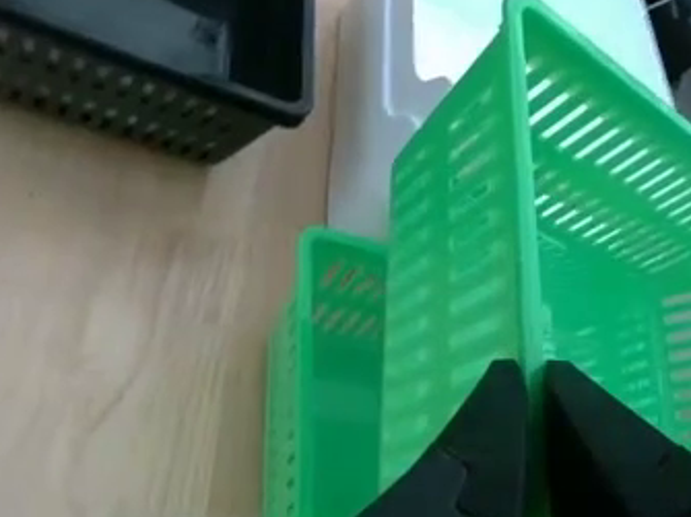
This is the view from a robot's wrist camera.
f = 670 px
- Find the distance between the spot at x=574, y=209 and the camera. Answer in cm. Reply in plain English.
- The distance from the camera to the spot at x=574, y=209 is 20.9 centimeters.
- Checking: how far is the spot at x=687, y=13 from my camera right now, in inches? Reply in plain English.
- The spot at x=687, y=13 sits 106.4 inches from the camera.
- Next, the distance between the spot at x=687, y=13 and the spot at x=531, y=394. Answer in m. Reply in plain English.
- Straight-line distance, the spot at x=687, y=13 to the spot at x=531, y=394: 3.170 meters.
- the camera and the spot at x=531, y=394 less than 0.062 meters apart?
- no
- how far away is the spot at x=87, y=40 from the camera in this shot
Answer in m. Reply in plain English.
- Along the camera's viewing axis, the spot at x=87, y=40 is 0.206 meters out.
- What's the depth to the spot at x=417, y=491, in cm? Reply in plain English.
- The spot at x=417, y=491 lies at roughly 6.3 centimeters from the camera.
